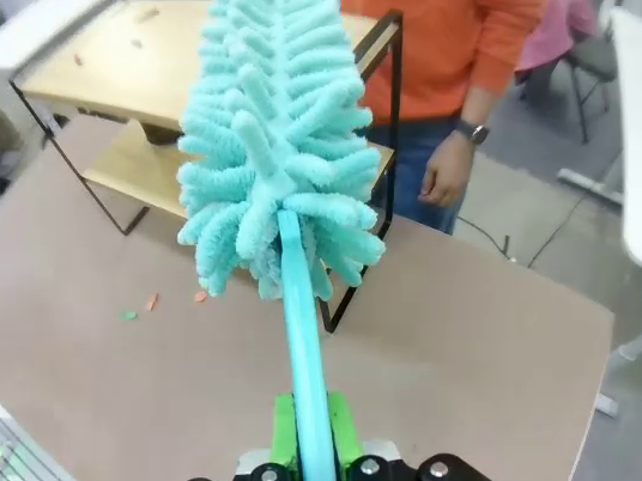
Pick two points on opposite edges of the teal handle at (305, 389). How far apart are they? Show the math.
Real size ≈ 1.0 cm
Opposite edges: (293, 391), (326, 387)
Apparent size = √((326 − 293)² + (391 − 387)²) = 33 px
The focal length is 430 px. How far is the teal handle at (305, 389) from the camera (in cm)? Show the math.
Distance from the camera = focal length × real size ÷ apparent size = 430 × 1.0 ÷ 33 = 13.0 cm
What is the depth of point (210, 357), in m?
0.590
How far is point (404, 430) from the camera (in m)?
0.517
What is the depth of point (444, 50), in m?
0.586
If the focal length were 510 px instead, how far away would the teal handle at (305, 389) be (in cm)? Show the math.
Distance from the camera = focal length × real size ÷ apparent size = 510 × 1.0 ÷ 33 = 15.5 cm
